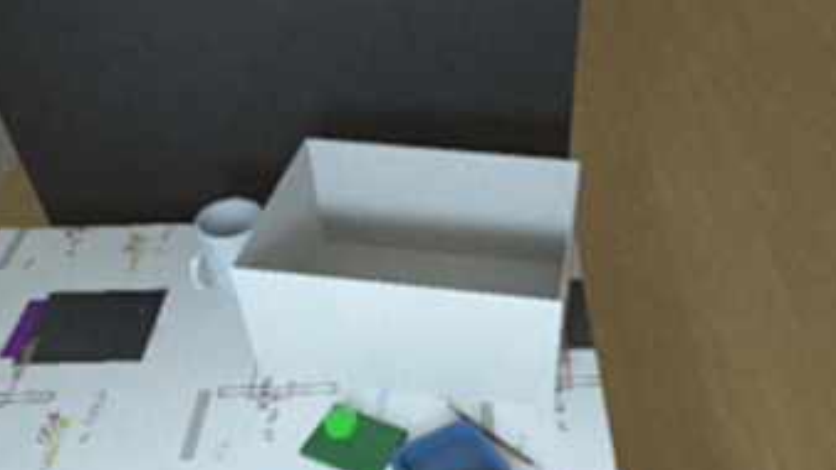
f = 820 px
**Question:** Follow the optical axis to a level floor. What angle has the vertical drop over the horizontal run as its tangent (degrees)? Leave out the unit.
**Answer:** 38

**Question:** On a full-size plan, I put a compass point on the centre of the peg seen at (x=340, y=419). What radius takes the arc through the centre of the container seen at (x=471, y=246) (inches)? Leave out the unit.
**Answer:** 7.5

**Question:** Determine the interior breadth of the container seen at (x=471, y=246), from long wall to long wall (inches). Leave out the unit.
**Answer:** 9.3

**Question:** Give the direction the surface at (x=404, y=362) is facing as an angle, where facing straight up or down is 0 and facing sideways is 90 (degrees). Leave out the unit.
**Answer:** 90

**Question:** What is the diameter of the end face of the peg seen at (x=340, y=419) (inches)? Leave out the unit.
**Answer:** 1.3

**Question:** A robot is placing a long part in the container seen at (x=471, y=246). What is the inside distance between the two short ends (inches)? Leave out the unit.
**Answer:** 12.7

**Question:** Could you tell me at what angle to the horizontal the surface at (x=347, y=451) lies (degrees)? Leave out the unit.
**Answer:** 1

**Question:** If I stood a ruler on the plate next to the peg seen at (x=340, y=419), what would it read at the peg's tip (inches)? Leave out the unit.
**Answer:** 0.4

